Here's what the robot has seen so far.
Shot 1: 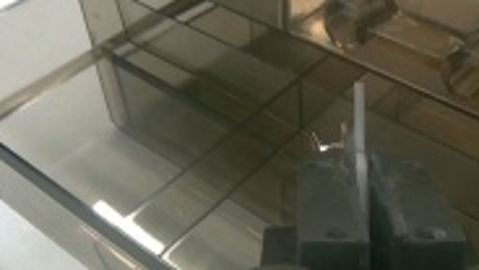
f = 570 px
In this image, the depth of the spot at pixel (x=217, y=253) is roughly 0.176 m.
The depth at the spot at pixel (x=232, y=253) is 0.176 m.
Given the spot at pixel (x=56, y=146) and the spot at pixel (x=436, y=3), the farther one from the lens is the spot at pixel (x=56, y=146).
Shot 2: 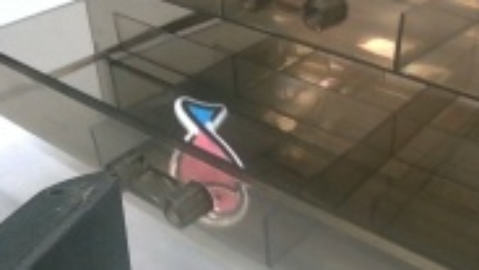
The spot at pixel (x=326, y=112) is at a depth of 0.227 m.
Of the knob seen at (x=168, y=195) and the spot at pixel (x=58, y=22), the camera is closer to the knob seen at (x=168, y=195).
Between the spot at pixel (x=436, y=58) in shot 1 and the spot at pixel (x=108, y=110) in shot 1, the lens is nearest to the spot at pixel (x=436, y=58) in shot 1.
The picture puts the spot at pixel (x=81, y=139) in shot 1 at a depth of 0.218 m.
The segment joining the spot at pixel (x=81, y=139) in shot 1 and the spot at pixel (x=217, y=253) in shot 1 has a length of 0.074 m.
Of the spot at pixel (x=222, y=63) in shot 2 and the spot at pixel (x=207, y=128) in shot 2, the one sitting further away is the spot at pixel (x=222, y=63) in shot 2.
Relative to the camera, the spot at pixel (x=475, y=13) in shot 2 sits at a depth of 0.146 m.
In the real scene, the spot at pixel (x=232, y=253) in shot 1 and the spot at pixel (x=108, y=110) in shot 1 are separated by 0.076 m, point to point.
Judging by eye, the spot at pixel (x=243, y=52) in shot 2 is 0.237 m from the camera.
